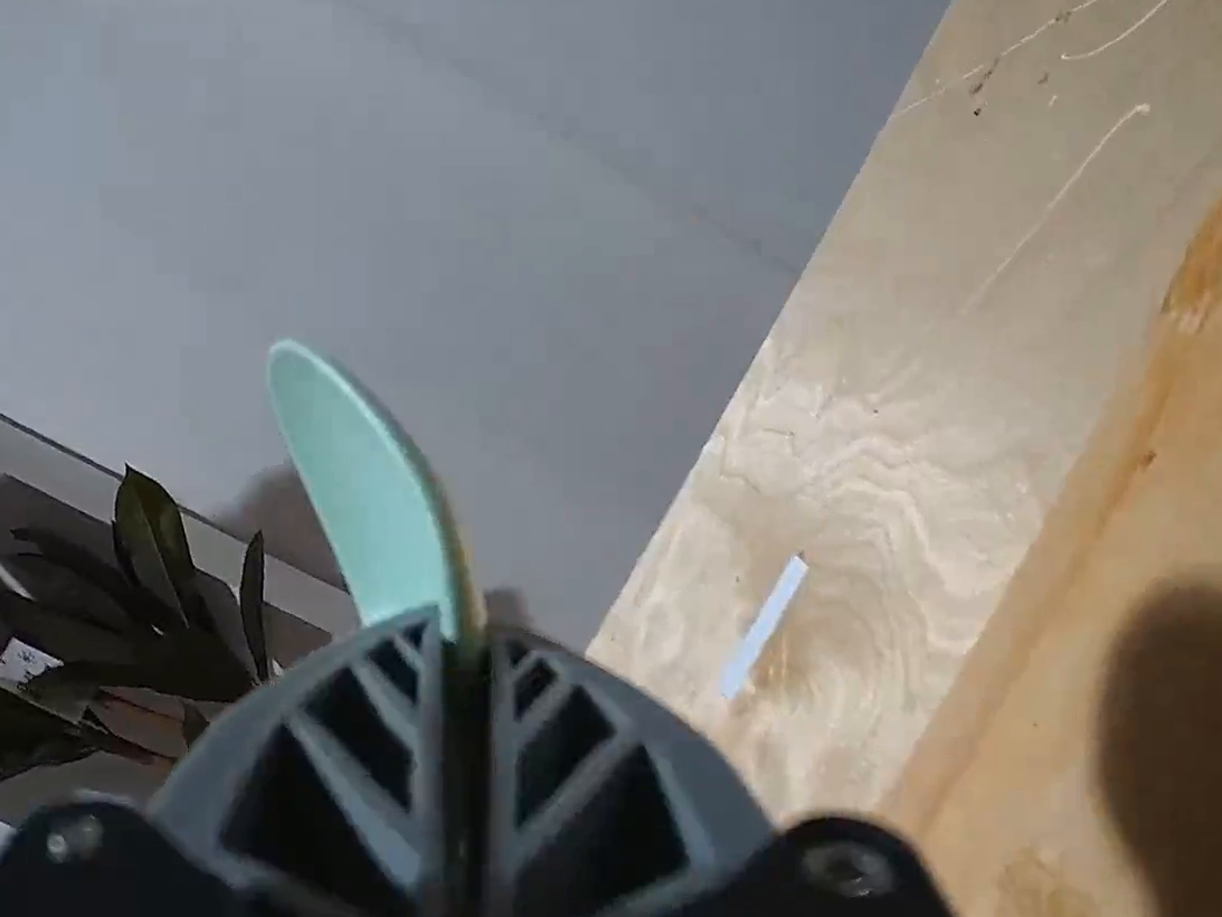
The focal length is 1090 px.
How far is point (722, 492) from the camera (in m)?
0.37
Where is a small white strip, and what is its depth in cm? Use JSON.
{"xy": [764, 630], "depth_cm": 30.0}
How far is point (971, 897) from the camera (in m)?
0.17
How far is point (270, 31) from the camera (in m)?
1.62
